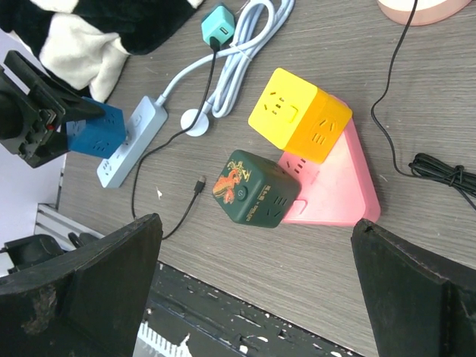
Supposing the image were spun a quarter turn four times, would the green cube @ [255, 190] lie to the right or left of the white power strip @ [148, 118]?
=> right
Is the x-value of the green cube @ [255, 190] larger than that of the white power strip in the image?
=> yes
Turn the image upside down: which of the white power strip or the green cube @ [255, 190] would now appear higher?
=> the green cube
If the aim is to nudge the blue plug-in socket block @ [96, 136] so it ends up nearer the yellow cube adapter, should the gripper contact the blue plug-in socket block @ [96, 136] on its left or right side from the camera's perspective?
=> left
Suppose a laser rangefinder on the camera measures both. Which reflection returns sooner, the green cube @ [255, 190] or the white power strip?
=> the green cube
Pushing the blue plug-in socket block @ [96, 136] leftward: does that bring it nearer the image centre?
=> no
